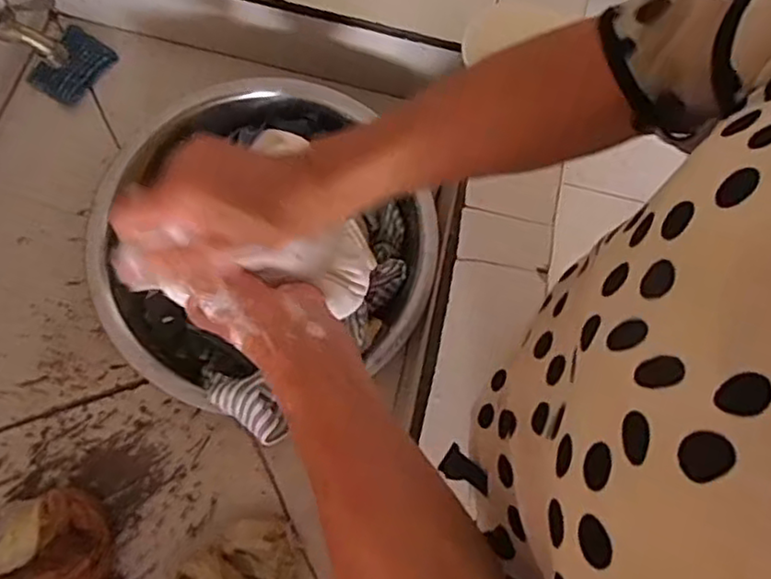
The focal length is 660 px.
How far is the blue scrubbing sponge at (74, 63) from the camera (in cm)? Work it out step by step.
Edges: (97, 38), (49, 98)
Actual size ≈ 9.6 cm
Apparent size = sqrt((97 - 49)^2 + (98 - 38)^2) = 77 px
Distance = focal length * actual size / apparent size = 660 * 9.6 / 77 = 82.3 cm
